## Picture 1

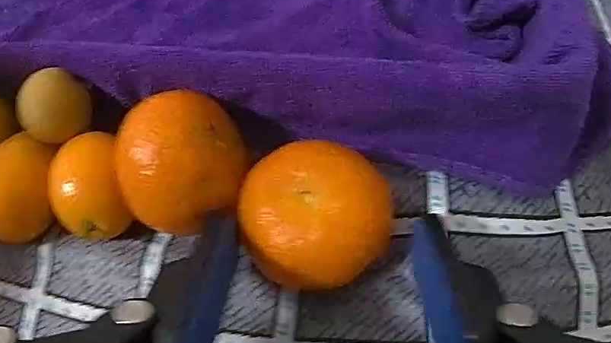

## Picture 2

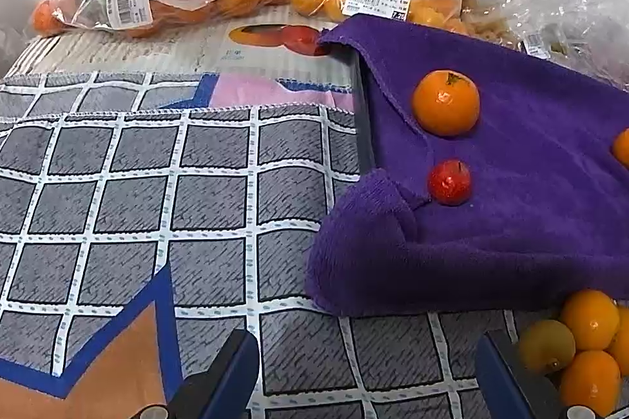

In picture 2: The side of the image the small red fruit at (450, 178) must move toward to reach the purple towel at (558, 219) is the right.
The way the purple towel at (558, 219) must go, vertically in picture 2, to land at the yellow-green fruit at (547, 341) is down.
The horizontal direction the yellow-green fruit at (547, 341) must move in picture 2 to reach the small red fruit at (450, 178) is left.
